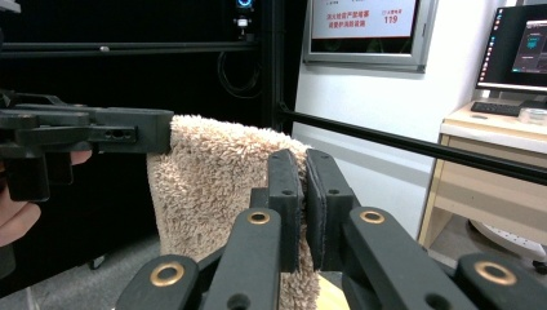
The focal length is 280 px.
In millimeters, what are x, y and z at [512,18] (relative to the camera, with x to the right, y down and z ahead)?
(1041, -590, 1210)

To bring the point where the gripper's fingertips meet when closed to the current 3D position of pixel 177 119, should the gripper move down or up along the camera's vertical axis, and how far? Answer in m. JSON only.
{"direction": "up", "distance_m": 0.028}

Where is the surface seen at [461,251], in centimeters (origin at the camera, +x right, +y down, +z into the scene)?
(98.6, 50.4, 145.7)

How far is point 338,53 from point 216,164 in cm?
134.5

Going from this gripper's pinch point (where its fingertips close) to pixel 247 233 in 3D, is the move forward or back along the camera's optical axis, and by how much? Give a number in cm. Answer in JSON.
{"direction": "back", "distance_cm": 5.0}

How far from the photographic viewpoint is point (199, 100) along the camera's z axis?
133.6cm

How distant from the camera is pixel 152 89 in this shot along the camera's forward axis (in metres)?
1.179

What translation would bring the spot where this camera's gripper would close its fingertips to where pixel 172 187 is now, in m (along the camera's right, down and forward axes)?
(-0.069, 0.013, 0.054)

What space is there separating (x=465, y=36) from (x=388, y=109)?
395 mm

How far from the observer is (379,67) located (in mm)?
1255

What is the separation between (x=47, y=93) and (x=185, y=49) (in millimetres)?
491

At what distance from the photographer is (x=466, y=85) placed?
125.9cm

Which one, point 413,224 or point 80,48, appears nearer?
point 80,48

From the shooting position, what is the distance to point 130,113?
15.4cm

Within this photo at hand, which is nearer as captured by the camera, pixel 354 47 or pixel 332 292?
pixel 332 292

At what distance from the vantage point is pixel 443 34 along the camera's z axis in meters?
1.065

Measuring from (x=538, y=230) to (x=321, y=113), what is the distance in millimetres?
1016

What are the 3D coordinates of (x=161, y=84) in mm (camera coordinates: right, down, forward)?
(-475, -300, 1196)

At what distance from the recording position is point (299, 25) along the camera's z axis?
4.132ft

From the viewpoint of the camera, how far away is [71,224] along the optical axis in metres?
1.249

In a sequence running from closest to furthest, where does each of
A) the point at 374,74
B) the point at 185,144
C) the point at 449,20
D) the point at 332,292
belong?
1. the point at 185,144
2. the point at 332,292
3. the point at 449,20
4. the point at 374,74

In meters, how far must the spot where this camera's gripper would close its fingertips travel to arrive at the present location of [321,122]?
1.138

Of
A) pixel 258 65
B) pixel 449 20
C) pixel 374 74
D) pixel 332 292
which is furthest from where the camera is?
pixel 258 65

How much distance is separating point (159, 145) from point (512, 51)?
1617mm

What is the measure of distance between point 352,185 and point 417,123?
0.493 metres

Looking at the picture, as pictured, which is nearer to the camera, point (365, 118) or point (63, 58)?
point (63, 58)

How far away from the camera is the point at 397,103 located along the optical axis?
1239mm
